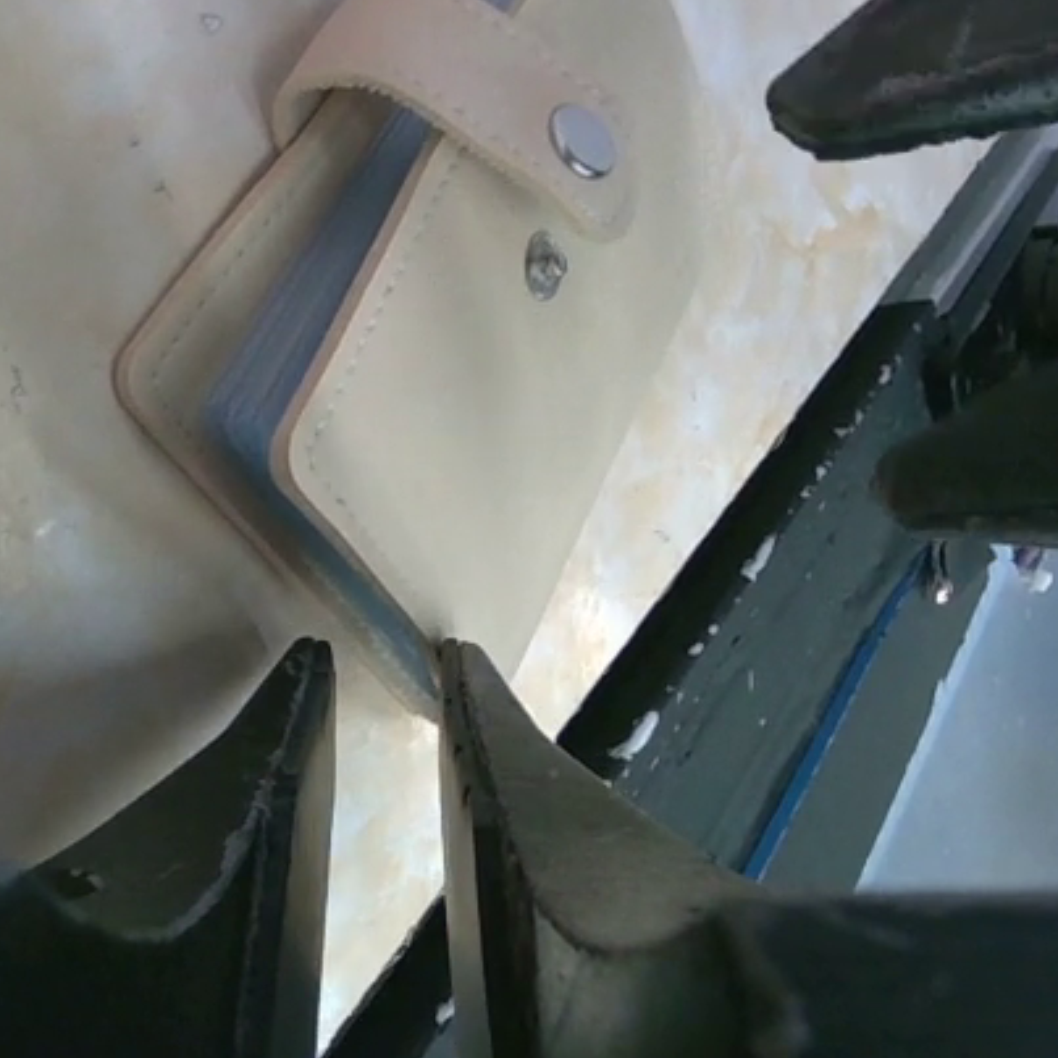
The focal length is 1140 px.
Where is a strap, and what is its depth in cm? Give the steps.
Location: (418, 45)
Edges: (307, 47), (629, 142)
Span in pixels = sqrt((629 - 307)**2 + (142 - 47)**2) = 336 px
Actual span ~ 4.2 cm
Depth = focal length * actual span / span in pixels = 1140 * 4.2 / 336 = 14.2 cm
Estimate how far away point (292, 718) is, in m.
0.12
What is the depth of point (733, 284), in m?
0.25
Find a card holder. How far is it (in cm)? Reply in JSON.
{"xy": [395, 350], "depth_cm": 13.4}
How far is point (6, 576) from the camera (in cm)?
12.4
